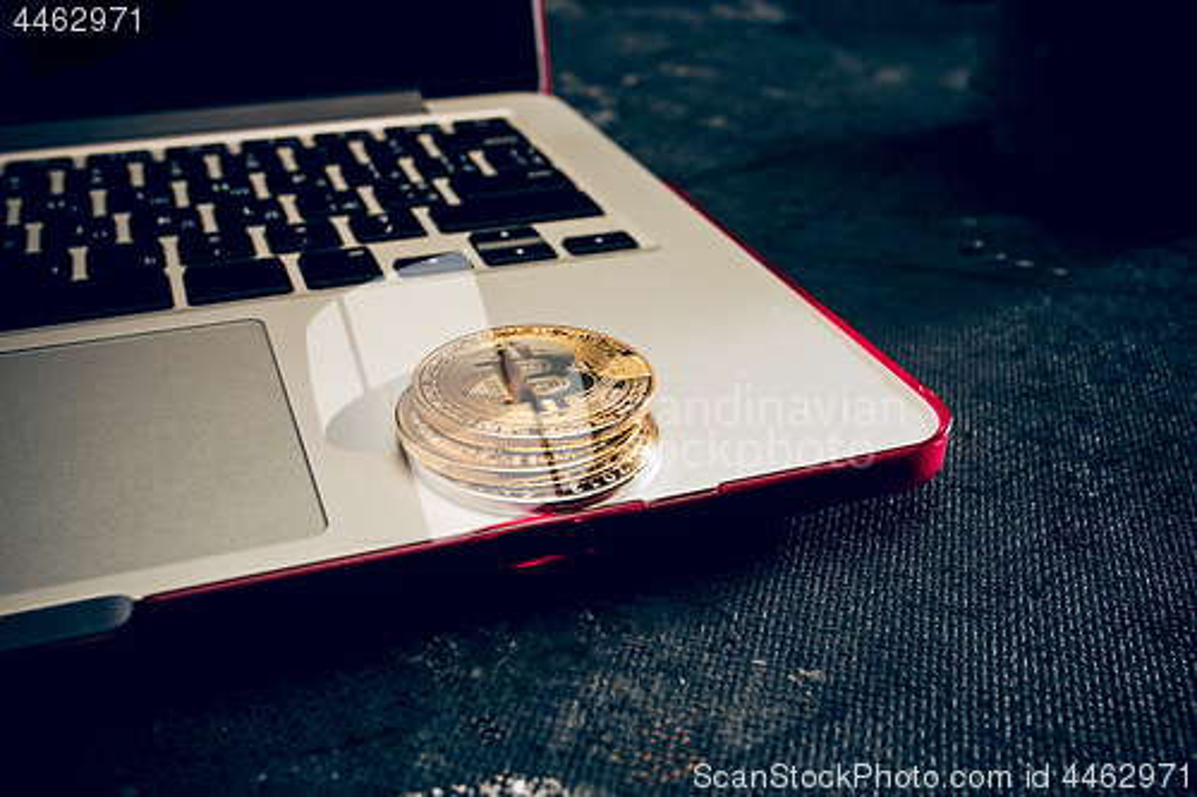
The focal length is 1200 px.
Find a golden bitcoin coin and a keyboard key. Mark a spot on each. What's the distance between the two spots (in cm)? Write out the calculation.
Golden bitcoin coin: pixel (532, 386), depth ~ 19.3 cm
Keyboard key: pixel (513, 211), depth ~ 27.1 cm
Gap in the image plane ~ 4.1 cm
Depth gap = 27.1 - 19.3 = 7.8 cm
Total distance = sqrt(gap in the image plane**2 + depth gap**2) = sqrt(4.1**2 + 7.8**2) = 8.8 cm
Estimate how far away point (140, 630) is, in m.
0.165
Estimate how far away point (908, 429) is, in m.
0.198
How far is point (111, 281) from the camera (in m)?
0.235
